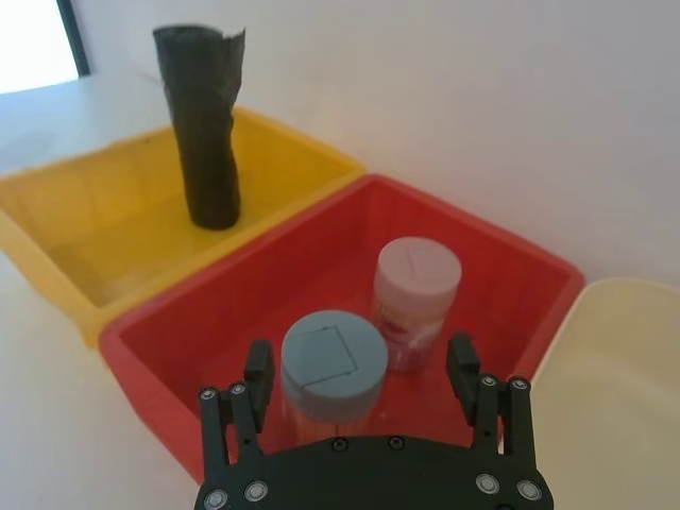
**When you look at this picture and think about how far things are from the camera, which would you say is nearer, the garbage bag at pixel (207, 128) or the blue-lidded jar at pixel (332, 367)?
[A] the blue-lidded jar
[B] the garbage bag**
A

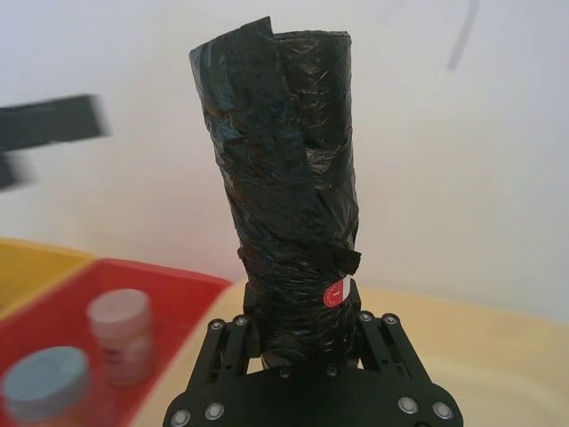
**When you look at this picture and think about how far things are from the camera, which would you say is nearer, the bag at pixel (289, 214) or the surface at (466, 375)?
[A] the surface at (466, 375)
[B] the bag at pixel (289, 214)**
B

